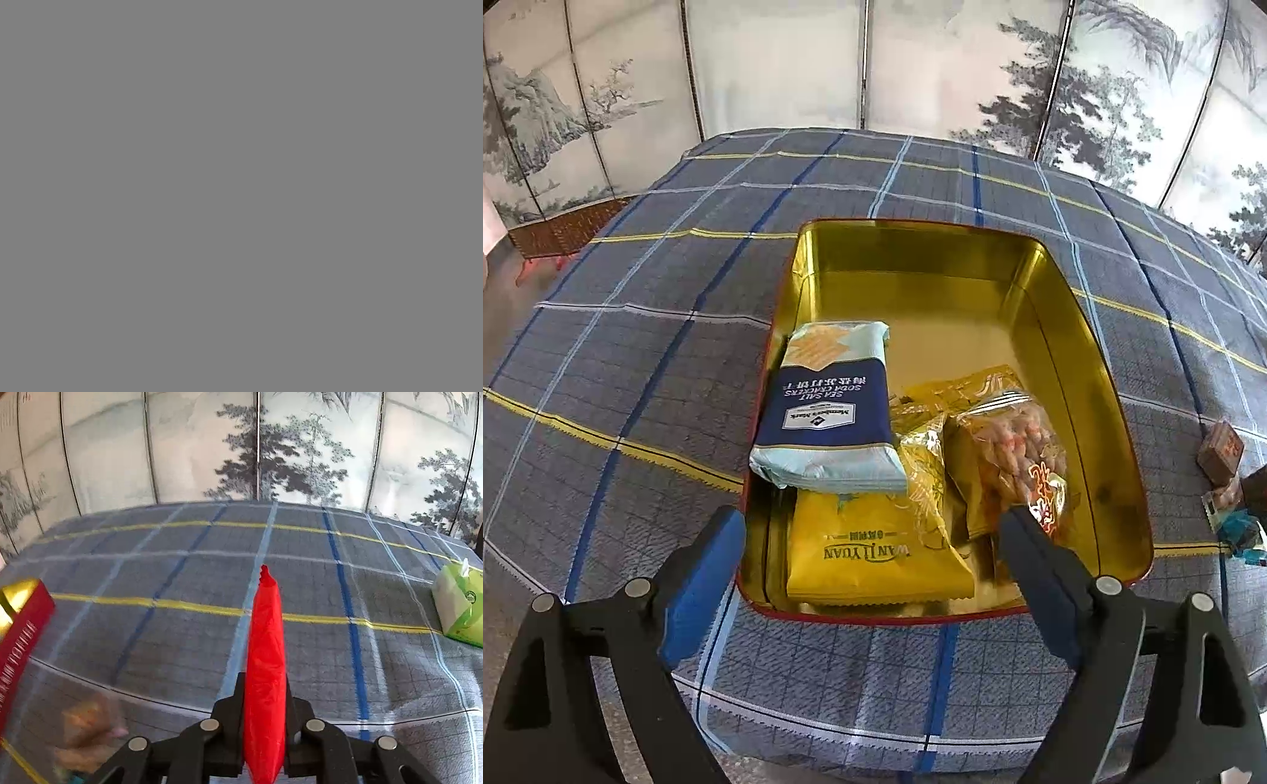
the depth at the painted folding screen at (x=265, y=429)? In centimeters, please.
Approx. 74.9 centimeters.
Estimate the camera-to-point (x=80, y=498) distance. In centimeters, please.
Approx. 99.7 centimeters.
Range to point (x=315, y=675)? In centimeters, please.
Approx. 17.1 centimeters.
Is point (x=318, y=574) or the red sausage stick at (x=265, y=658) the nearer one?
The red sausage stick at (x=265, y=658).
